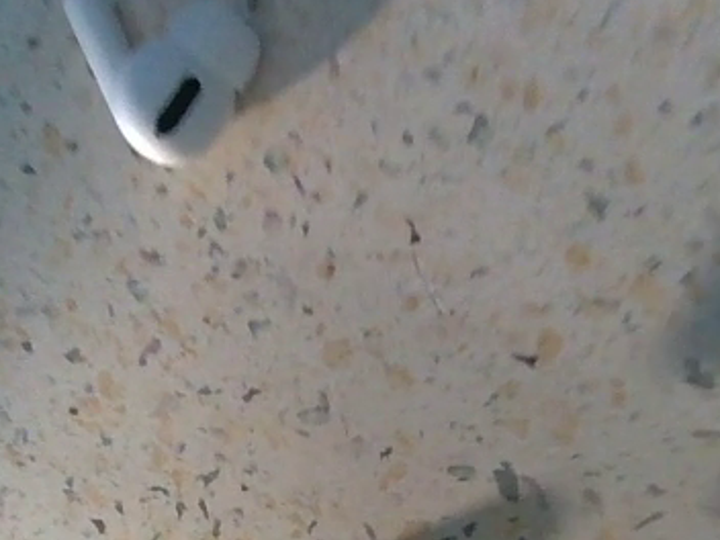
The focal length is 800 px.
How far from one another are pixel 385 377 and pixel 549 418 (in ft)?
0.07

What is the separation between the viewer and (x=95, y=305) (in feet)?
0.39

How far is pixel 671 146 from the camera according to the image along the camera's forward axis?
0.318ft

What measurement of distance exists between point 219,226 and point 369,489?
0.04 metres

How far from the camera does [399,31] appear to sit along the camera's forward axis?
0.349 feet

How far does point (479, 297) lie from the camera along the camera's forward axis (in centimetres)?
10.3

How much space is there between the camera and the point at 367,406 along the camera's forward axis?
108mm

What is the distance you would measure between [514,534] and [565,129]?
0.05 meters

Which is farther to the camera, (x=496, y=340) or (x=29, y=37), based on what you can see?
(x=29, y=37)

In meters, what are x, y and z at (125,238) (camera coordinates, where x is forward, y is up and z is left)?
(0.118, 0.005, 0.035)

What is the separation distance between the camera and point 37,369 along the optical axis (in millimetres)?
123

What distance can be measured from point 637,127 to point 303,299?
4.7 cm

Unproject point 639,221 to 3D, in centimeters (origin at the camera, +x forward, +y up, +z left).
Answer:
(9.8, 0.6, -3.3)

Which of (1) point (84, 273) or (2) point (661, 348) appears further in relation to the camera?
(1) point (84, 273)

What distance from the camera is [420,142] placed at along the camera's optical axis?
10.5 cm

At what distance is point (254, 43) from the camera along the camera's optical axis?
107 millimetres

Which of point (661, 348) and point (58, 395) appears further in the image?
point (58, 395)

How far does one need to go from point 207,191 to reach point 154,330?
0.02m

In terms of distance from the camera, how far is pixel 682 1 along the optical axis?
0.317 ft

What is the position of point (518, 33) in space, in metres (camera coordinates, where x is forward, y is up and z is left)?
(0.102, 0.029, -0.019)
